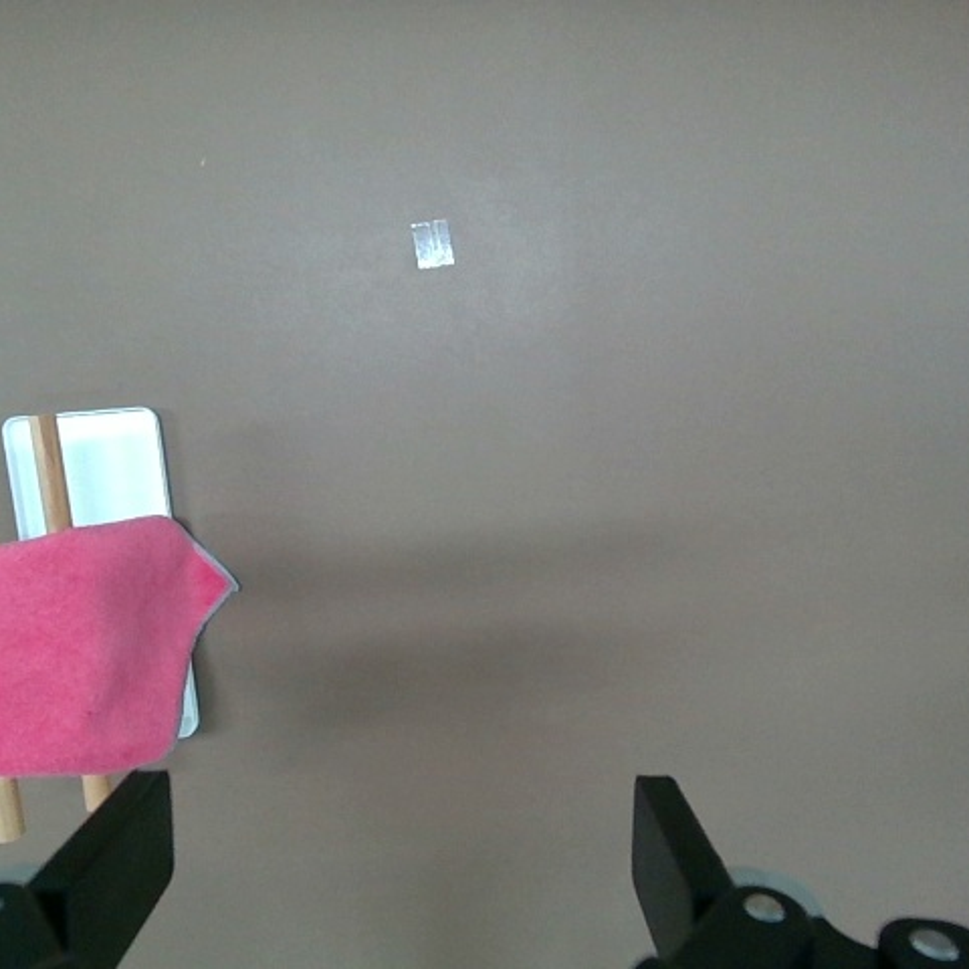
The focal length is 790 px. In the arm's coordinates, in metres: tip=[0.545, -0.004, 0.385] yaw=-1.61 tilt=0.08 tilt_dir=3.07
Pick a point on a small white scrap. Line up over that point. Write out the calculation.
Small white scrap: at (433, 245)
Spot straight below the gripper: (443, 489)
Error right in the image: about -0.003 m
Error up in the image: about 0.166 m
Image right, in the arm's axes = (cos(yaw), sin(yaw)) = (cos(-1.61), sin(-1.61)) = (-0.039, -0.999)
Image up, in the arm's axes = (-sin(yaw), cos(yaw)) = (0.999, -0.039)
Move = error right * image right + error up * image up = -0.003 * (-0.039, -0.999) + 0.166 * (0.999, -0.039) = (0.166, -0.003) m
New position = tip + move = (0.545, -0.004) + (0.166, -0.003) = (0.711, -0.007) m
Length of the move = sqrt(0.166^2 + (-0.003)^2) = 0.166 m
Lined up before the move (within 0.02 m)? 0.166 >= 0.02, so no
